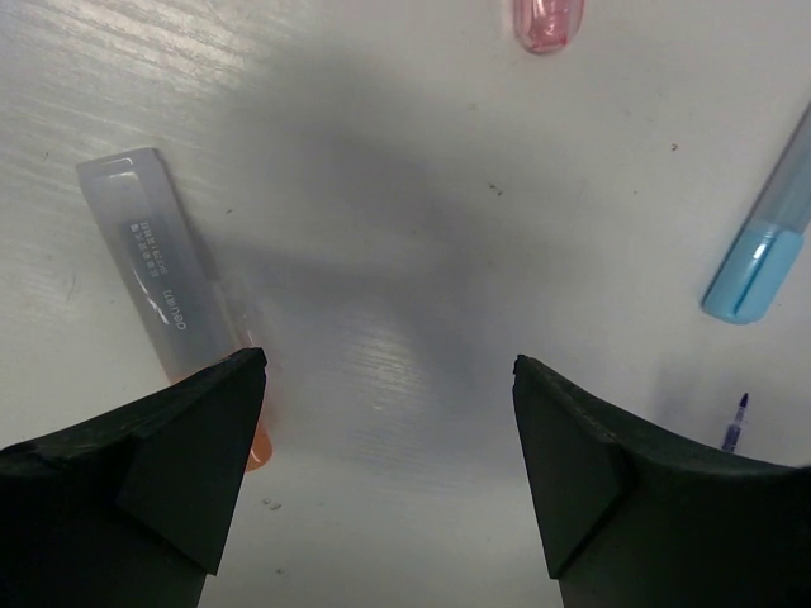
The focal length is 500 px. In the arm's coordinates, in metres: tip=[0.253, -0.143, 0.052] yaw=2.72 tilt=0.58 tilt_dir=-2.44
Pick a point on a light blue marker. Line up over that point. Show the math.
Light blue marker: pixel (764, 252)
Spot straight below the gripper: (358, 311)
Error right in the picture ≈ 0.173 m
Error up in the picture ≈ 0.018 m
Picture right, in the arm's axes = (cos(yaw), sin(yaw)) = (cos(2.72), sin(2.72)) = (-0.912, 0.409)
Picture up, in the arm's axes = (-sin(yaw), cos(yaw)) = (-0.409, -0.912)
Move = error right × picture right + error up × picture up = 0.173 × (-0.912, 0.409) + 0.018 × (-0.409, -0.912) = (-0.165, 0.054) m
Goal = tip + move = (0.253, -0.143) + (-0.165, 0.054) = (0.088, -0.089) m
Distance to move = √((-0.165)² + 0.054²) = 0.174 m
Lined up already (within 0.02 m)? 0.174 ≥ 0.02, so no
